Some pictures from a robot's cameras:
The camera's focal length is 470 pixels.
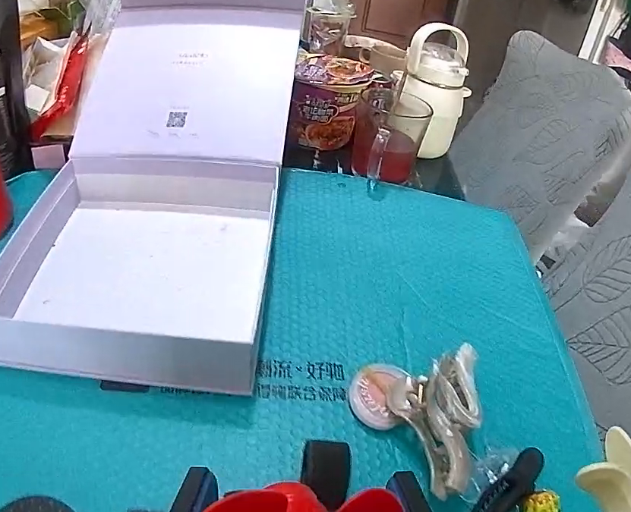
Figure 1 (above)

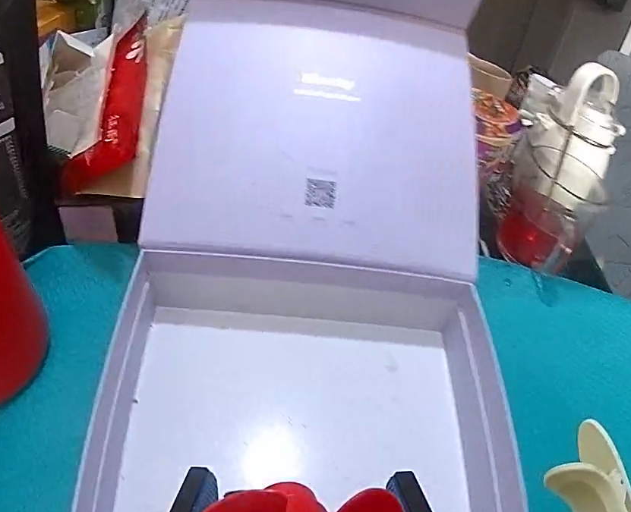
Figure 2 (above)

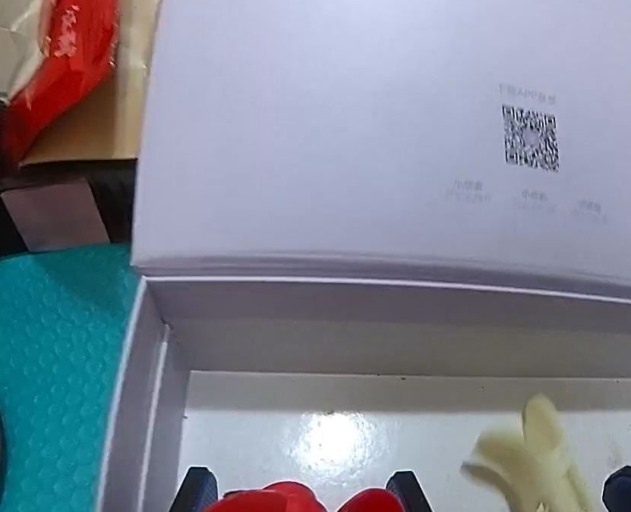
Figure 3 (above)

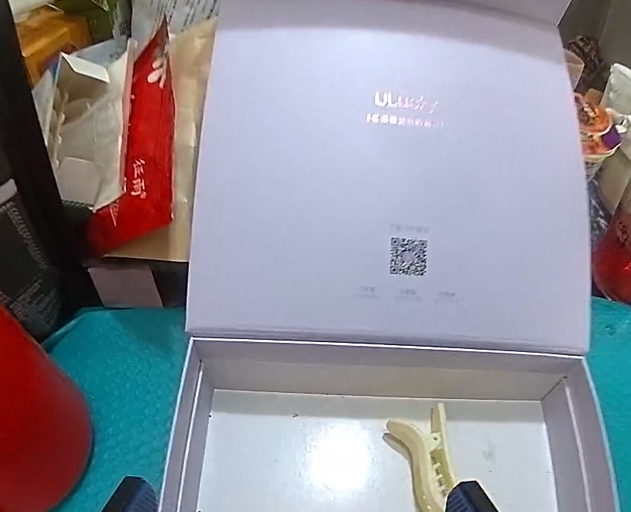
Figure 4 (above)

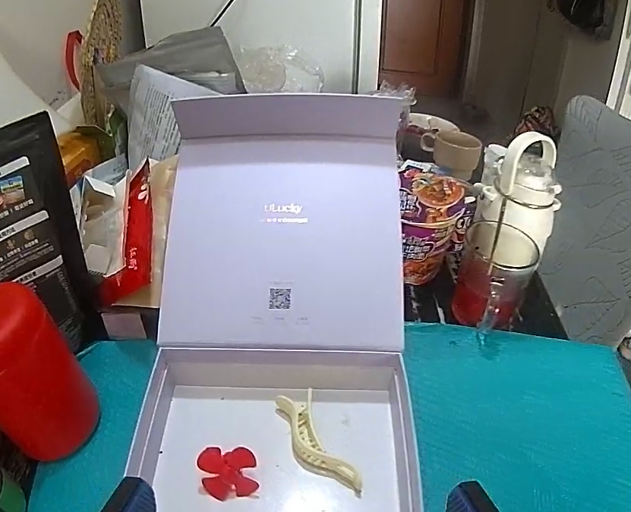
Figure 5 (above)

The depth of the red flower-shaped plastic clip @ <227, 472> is 33.9 cm.
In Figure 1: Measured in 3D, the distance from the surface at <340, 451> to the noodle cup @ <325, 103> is 44.8 cm.
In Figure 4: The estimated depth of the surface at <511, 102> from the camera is 25.4 cm.
